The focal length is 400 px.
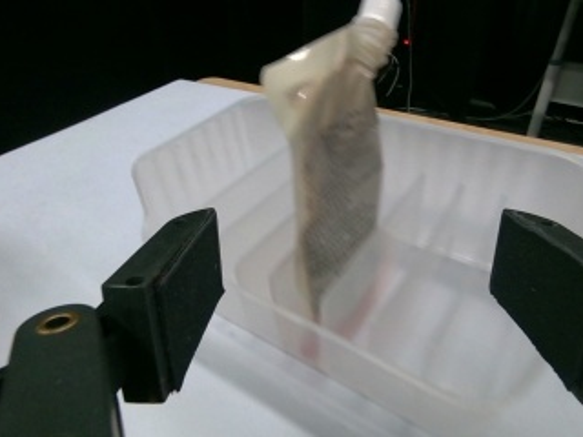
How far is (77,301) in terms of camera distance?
282 mm

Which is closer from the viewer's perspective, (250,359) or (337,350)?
(337,350)

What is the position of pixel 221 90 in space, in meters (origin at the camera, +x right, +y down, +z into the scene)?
(-0.100, -0.186, 0.582)

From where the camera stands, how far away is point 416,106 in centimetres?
193.5

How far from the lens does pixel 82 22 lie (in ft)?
3.55

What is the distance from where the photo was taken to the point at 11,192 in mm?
408

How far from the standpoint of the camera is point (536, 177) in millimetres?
213

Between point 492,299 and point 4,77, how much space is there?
1.16 meters

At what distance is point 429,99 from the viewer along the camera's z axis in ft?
5.95

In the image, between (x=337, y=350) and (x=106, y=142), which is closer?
(x=337, y=350)

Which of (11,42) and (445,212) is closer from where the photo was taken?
(445,212)

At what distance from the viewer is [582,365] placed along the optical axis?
0.221 feet

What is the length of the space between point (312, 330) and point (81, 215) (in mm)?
271

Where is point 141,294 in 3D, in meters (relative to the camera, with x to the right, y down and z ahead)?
(-0.024, 0.012, 0.066)

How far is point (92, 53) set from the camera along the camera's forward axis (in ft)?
3.69

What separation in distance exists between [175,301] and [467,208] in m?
0.22

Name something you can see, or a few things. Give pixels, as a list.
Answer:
- clear plastic rack tray [520, 182]
- spouted pouch [337, 172]
